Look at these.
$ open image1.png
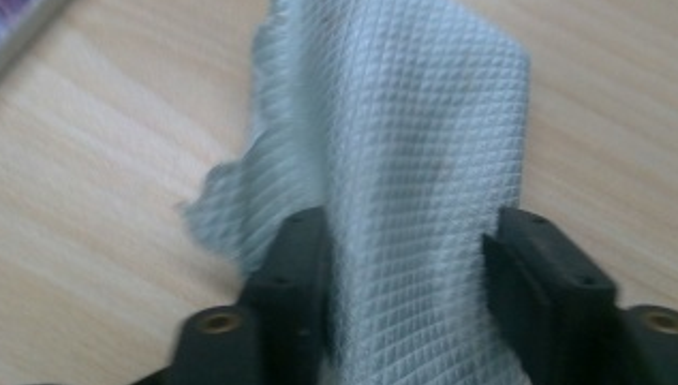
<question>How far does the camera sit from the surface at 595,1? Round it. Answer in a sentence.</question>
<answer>The distance between the lens and the surface at 595,1 is 16 cm.</answer>
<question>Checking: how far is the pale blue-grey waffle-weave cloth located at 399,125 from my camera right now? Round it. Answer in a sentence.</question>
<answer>The pale blue-grey waffle-weave cloth located at 399,125 lies at roughly 9 cm from the camera.</answer>
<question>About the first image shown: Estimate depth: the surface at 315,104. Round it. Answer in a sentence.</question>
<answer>The image puts the surface at 315,104 at a depth of 10 cm.</answer>
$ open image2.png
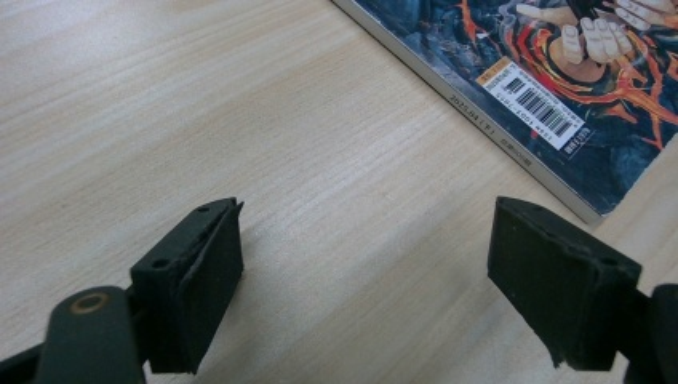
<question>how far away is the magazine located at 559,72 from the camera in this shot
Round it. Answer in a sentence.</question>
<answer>The depth at the magazine located at 559,72 is 14 cm.</answer>
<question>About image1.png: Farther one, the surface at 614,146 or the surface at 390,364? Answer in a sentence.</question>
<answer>Of the two, the surface at 614,146 and the surface at 390,364, the farther is the surface at 614,146.</answer>
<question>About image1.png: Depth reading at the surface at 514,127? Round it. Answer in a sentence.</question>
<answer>The surface at 514,127 appears at a camera distance of 11 cm.</answer>
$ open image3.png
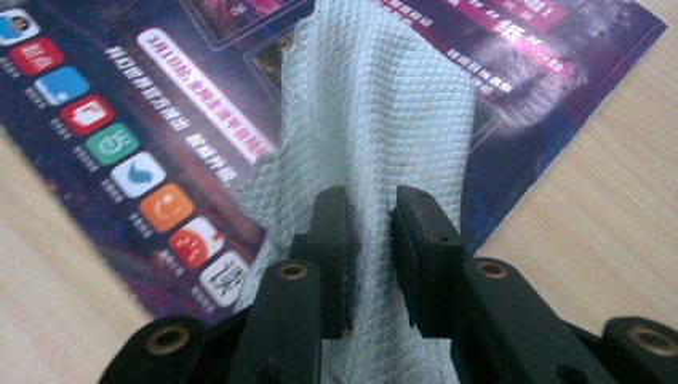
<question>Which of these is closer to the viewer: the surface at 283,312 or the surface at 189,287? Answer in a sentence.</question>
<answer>Checking the surface at 283,312 against the surface at 189,287, the one with less depth is the surface at 283,312.</answer>
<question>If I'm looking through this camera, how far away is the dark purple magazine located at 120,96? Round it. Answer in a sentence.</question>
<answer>From the look of it, the dark purple magazine located at 120,96 is 12 cm from the camera.</answer>
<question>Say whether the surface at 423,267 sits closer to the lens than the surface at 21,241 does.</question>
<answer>Yes</answer>
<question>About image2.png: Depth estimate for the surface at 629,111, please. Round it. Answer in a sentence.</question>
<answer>The surface at 629,111 is at a depth of 13 cm.</answer>
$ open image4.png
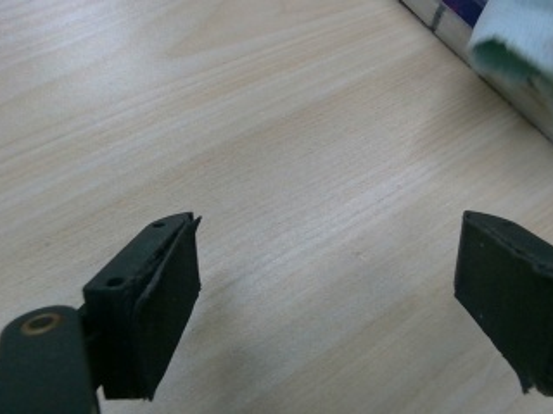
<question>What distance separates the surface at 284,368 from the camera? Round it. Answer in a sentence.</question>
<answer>Along the camera's viewing axis, the surface at 284,368 is 11 cm out.</answer>
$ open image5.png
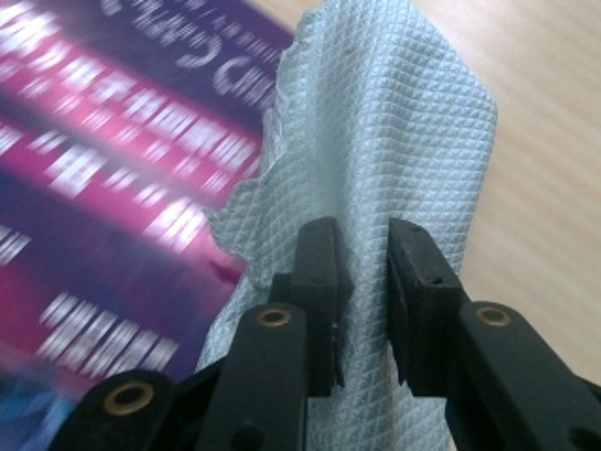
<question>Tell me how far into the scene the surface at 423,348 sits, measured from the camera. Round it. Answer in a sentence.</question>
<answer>The surface at 423,348 has a depth from the camera of 7 cm.</answer>
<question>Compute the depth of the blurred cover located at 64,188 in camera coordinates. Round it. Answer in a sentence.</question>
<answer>The camera sees the blurred cover located at 64,188 at a depth of 11 cm.</answer>
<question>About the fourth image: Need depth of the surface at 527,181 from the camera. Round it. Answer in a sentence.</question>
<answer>Looking through the camera, the surface at 527,181 is about 13 cm away.</answer>
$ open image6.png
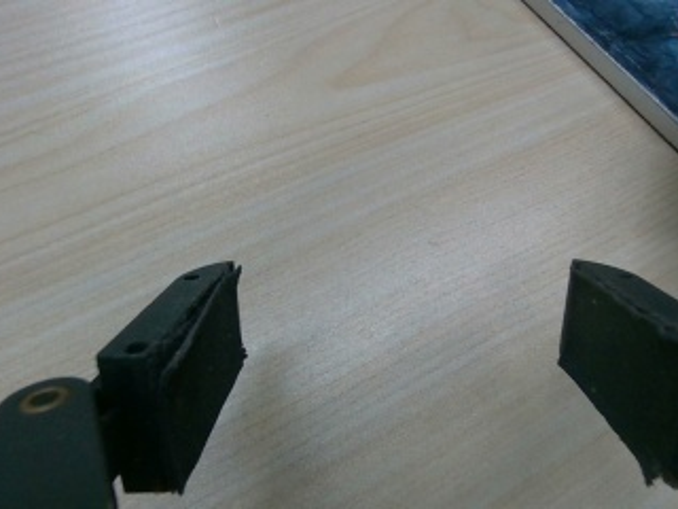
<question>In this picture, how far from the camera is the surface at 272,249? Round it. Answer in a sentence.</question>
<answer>From the look of it, the surface at 272,249 is 14 cm from the camera.</answer>
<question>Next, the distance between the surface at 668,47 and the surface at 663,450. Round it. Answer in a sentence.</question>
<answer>Between the surface at 668,47 and the surface at 663,450, the distance is 15 cm.</answer>
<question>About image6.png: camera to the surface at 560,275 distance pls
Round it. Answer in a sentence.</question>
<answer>Measured from the camera, the surface at 560,275 is 13 cm away.</answer>
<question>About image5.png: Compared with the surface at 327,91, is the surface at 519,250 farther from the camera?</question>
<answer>Yes</answer>
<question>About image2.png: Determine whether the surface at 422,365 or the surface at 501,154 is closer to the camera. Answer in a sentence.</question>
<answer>Of the two, the surface at 422,365 and the surface at 501,154, the one nearest the camera is the surface at 422,365.</answer>
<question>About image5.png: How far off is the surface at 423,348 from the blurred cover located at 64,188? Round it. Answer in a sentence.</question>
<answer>Taking depth into account, the blurred cover located at 64,188 and the surface at 423,348 are 10 cm apart.</answer>
